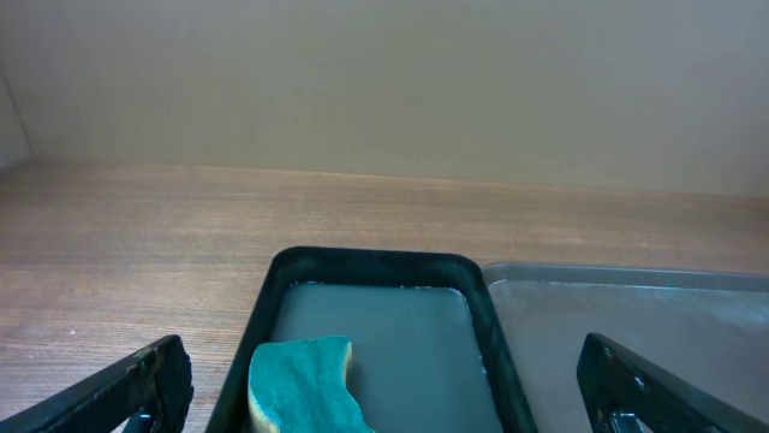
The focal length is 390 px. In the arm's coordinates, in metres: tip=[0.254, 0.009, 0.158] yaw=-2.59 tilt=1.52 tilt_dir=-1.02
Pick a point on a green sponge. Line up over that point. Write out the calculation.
Green sponge: at (300, 398)
Spot straight below the gripper: below the image
Gap right in the image ≈ -0.040 m
Gap up in the image ≈ 0.087 m
Image right, in the arm's axes = (cos(yaw), sin(yaw)) = (cos(-2.59), sin(-2.59)) = (-0.852, -0.524)
Image up, in the arm's axes = (-sin(yaw), cos(yaw)) = (0.524, -0.852)
Move = gap right · image right + gap up · image up = -0.040 · (-0.852, -0.524) + 0.087 · (0.524, -0.852) = (0.080, -0.053) m
New position = tip + move = (0.254, 0.009) + (0.080, -0.053) = (0.334, -0.044) m
Distance to move = √(0.080² + (-0.053)²) = 0.096 m
Lined up before moving (within 0.02 m)? 0.096 ≥ 0.02, so no
